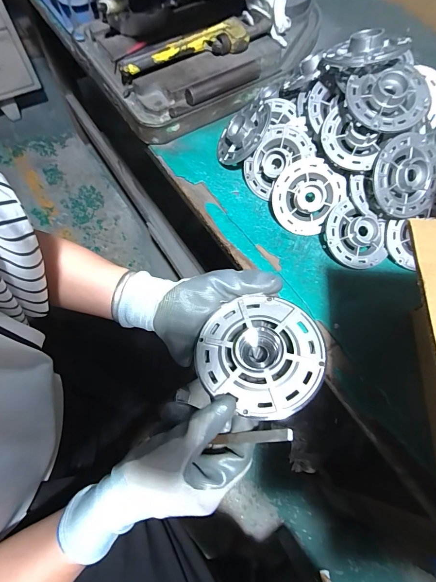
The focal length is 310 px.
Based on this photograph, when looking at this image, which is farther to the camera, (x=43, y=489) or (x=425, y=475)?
(x=425, y=475)

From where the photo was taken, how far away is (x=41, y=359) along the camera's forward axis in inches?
11.76

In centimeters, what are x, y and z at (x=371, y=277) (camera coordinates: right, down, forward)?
(23.3, -1.8, 48.8)

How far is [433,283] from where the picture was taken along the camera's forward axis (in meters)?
0.248

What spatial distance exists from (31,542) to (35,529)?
14mm

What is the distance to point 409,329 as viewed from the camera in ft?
1.493

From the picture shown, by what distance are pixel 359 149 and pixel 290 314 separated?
32.4 cm

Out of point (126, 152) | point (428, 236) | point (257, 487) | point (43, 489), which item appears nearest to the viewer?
point (428, 236)

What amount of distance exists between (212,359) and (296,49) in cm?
69.5

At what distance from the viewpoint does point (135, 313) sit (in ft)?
1.040

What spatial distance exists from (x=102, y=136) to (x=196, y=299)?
3.929 ft

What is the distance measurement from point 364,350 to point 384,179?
0.792ft

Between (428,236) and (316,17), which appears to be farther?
(316,17)

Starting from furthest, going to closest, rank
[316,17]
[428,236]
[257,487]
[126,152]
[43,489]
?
[126,152] → [257,487] → [316,17] → [43,489] → [428,236]

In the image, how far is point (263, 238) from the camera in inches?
20.06

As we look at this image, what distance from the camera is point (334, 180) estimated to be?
0.497 meters

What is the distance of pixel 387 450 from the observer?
15.69 inches

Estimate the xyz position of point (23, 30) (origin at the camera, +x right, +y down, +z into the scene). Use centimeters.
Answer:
(-101.2, -134.0, 169.4)

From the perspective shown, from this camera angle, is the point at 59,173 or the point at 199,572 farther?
the point at 59,173

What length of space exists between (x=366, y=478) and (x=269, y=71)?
882mm

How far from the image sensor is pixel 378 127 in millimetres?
446

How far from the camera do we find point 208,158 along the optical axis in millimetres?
582

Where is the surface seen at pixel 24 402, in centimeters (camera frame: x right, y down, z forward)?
(-18.1, 10.5, 28.1)
